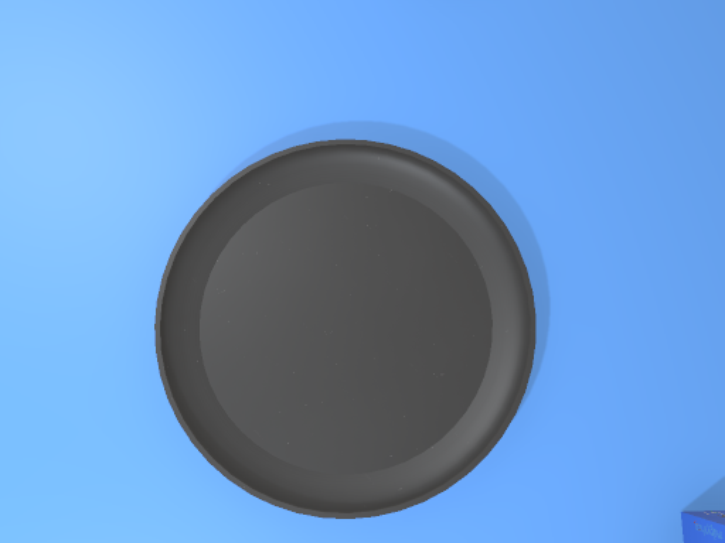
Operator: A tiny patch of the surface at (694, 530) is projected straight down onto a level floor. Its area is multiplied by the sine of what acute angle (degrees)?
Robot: 0
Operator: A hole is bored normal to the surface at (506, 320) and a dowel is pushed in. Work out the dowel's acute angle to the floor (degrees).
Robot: 69
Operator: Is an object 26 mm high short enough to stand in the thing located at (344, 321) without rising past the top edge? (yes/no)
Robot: No
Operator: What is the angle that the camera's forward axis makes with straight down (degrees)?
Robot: 10
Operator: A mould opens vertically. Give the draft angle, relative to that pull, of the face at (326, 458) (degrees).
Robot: 90
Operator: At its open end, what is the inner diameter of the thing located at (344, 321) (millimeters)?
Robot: 204
